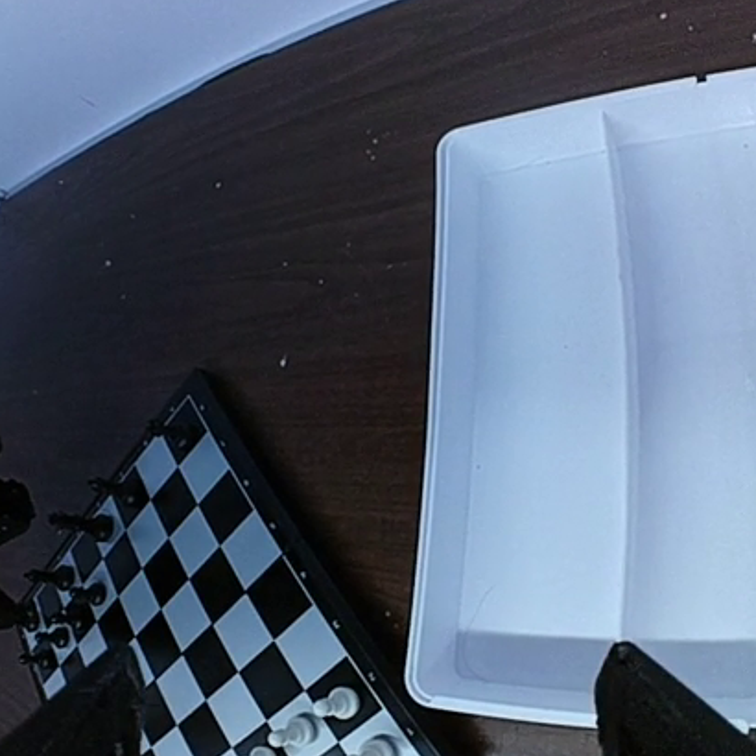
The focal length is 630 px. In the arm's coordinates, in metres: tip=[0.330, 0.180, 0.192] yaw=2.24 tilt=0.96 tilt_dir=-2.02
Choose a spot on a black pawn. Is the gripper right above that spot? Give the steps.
Black pawn: at (100, 524)
Going straight down, the gripper lands at: (603, 628)
Error right in the image: about -0.309 m
Error up in the image: about 0.066 m
Image right, in the arm's axes = (cos(yaw), sin(yaw)) = (cos(2.24), sin(2.24)) = (-0.620, 0.784)
Image up, in the arm's axes = (-sin(yaw), cos(yaw)) = (-0.784, -0.620)
Move = error right * image right + error up * image up = -0.309 * (-0.620, 0.784) + 0.066 * (-0.784, -0.620) = (0.140, -0.283) m
Goal = tip + move = (0.330, 0.180) + (0.140, -0.283) = (0.470, -0.103) m
Distance to move = sqrt(0.140^2 + (-0.283)^2) = 0.316 m
Lined up (within 0.02 m)? 0.316 >= 0.02, so no
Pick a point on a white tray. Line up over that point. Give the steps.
White tray: at (686, 439)
Going straight down, the gripper lands at: (603, 628)
Error right in the image: about 0.043 m
Error up in the image: about 0.073 m
Image right, in the arm's axes = (cos(yaw), sin(yaw)) = (cos(2.24), sin(2.24)) = (-0.620, 0.784)
Image up, in the arm's axes = (-sin(yaw), cos(yaw)) = (-0.784, -0.620)
Move = error right * image right + error up * image up = 0.043 * (-0.620, 0.784) + 0.073 * (-0.784, -0.620) = (-0.084, -0.012) m
Goal = tip + move = (0.330, 0.180) + (-0.084, -0.012) = (0.246, 0.168) m
Distance to move = sqrt((-0.084)^2 + (-0.012)^2) = 0.085 m
Lined up to begin with (within 0.02 m)? 0.085 >= 0.02, so no
